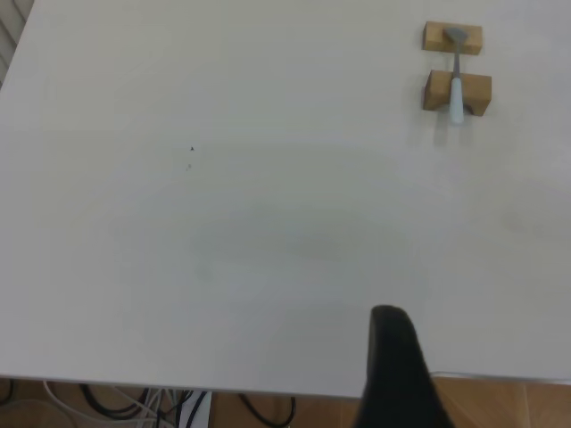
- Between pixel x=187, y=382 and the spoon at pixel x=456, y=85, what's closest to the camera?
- Pixel x=187, y=382 is closer to the camera.
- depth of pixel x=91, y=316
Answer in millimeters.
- It's roughly 483mm from the lens.
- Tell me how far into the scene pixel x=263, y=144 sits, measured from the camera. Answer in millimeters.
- About 560mm from the camera.
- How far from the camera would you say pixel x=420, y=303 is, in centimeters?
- About 48.7cm.
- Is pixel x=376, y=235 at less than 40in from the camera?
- Yes
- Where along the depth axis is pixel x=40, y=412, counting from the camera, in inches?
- Roughly 50.2in from the viewpoint.
